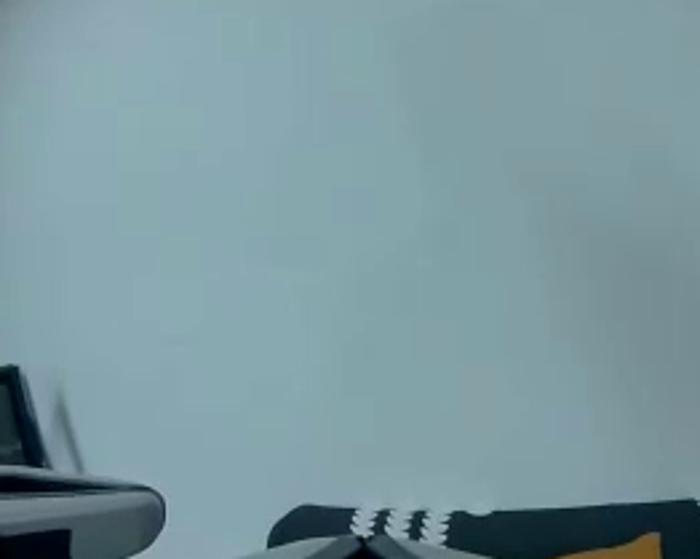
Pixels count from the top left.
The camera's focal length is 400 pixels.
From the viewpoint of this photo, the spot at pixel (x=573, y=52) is 56 cm away.
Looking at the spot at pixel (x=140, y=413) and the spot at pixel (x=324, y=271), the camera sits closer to the spot at pixel (x=324, y=271).
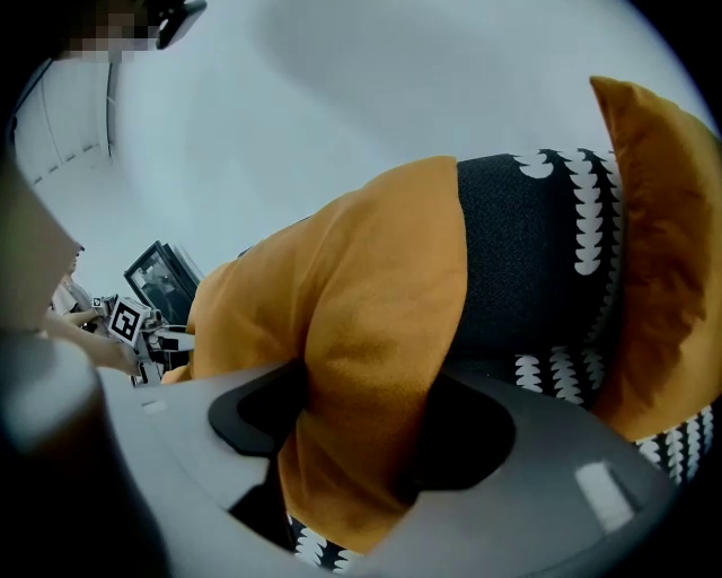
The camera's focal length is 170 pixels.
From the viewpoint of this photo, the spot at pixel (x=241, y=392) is 5 cm away.
